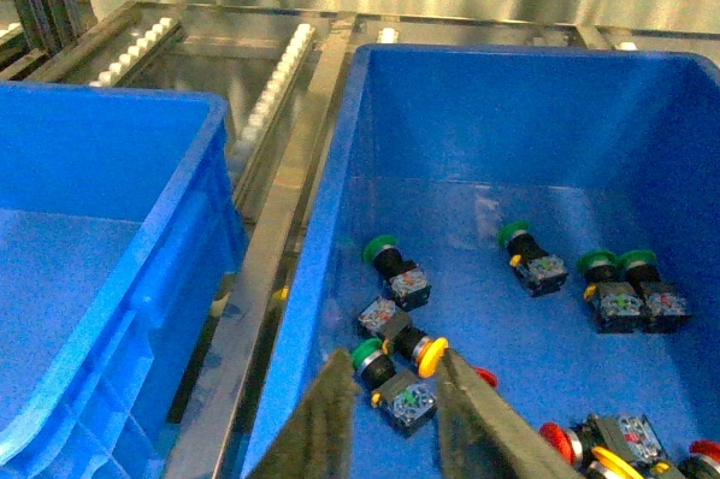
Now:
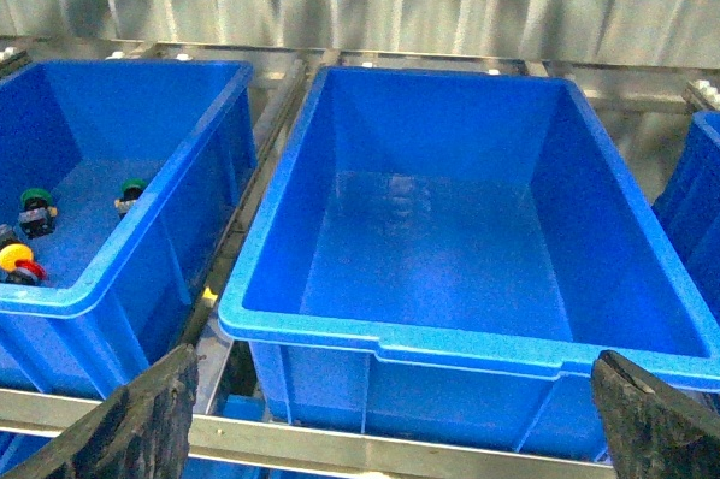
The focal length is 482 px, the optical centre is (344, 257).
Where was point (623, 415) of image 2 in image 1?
on the gripper
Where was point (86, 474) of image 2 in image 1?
on the gripper
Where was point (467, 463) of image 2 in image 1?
out of view
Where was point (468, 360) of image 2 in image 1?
out of view
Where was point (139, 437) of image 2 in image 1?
on the gripper
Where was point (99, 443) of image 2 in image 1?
on the gripper
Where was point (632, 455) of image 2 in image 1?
on the gripper
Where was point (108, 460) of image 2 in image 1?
on the gripper
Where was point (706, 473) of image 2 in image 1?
on the gripper
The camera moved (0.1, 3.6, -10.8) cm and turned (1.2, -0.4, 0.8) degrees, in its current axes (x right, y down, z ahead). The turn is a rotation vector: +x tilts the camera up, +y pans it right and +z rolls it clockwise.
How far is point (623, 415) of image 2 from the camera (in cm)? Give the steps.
Match in image 1: it moves with the camera, so can't triangulate
Estimated depth ≈ 9.0 cm
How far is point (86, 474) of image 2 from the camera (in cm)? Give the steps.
Match in image 1: it moves with the camera, so can't triangulate
Estimated depth ≈ 6.7 cm
